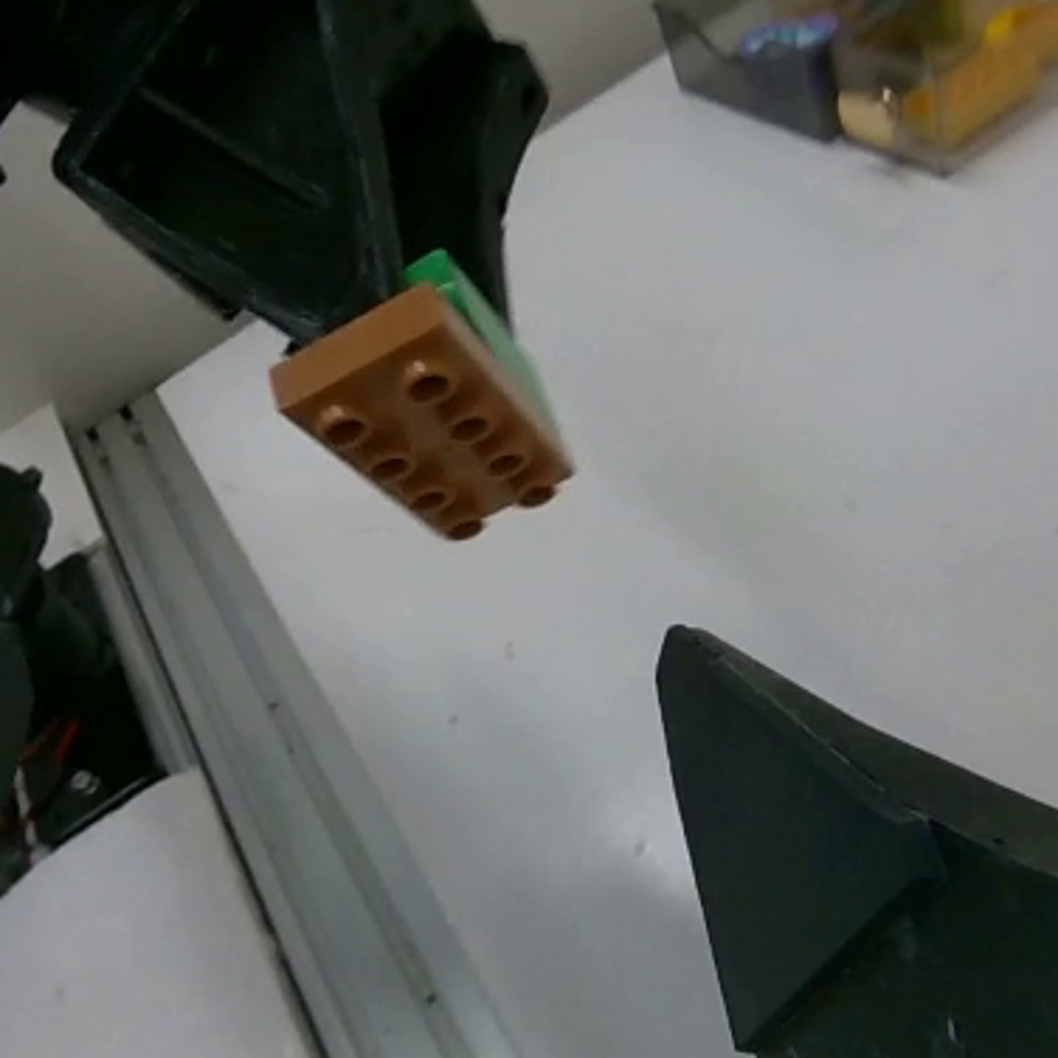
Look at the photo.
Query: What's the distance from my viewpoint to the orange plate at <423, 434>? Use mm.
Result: Approximately 193 millimetres.
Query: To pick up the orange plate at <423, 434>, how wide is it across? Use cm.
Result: 3.1 centimetres or so.
